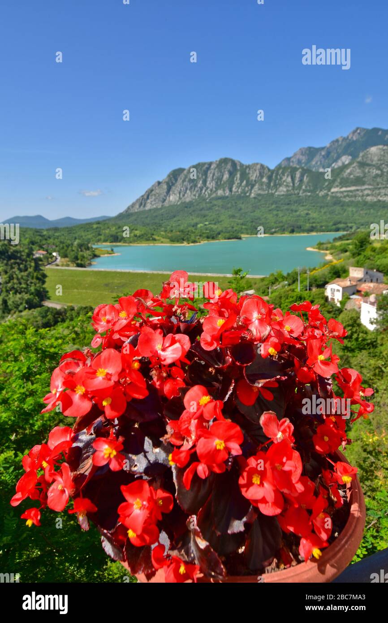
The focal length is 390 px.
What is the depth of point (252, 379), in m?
0.489
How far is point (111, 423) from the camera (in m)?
0.493
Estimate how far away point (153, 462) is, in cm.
49.0
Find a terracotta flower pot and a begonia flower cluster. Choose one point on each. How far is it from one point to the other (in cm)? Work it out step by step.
Terracotta flower pot: at (311, 567), depth ~ 49.2 cm
Begonia flower cluster: at (200, 435), depth ~ 48.3 cm
Offset across the image ~ 22.0 cm
Depth offset = 49.2 - 48.3 = 0.9 cm
Total distance = sqrt(offset across the image**2 + depth offset**2) = sqrt(22.0**2 + 0.9**2) = 22.0 cm
